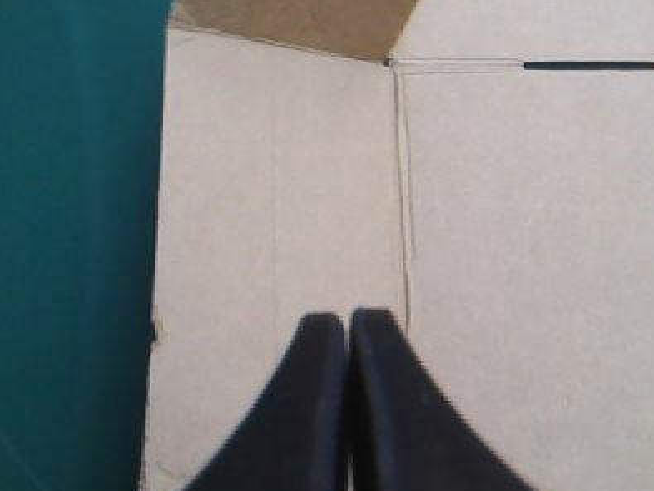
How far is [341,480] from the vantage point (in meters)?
0.090

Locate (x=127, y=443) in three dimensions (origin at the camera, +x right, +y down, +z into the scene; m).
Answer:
(-0.073, 0.072, 0.315)

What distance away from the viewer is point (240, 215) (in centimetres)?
33.3

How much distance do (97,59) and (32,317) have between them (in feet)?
0.359

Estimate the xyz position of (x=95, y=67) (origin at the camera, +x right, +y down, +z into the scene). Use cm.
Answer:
(-9.8, -7.5, 34.5)

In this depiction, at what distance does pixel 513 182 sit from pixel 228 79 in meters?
0.128

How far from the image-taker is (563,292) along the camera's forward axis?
0.335m

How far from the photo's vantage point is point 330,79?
0.349 metres

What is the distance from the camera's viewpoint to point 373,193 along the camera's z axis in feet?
1.112

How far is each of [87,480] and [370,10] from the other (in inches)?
8.30

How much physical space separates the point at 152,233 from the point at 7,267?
56mm

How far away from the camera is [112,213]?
33.2 centimetres

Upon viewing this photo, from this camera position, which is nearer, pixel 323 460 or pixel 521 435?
pixel 323 460

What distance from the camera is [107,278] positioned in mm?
327

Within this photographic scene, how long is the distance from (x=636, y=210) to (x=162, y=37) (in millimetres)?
214

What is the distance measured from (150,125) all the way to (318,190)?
7.5cm

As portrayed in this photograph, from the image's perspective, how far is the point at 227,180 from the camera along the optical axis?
13.22 inches

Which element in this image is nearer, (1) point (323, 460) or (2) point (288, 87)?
(1) point (323, 460)

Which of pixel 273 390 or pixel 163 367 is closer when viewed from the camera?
pixel 273 390

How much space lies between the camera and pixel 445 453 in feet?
0.268

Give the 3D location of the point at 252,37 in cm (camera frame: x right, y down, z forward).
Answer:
(-3.2, -9.0, 34.8)
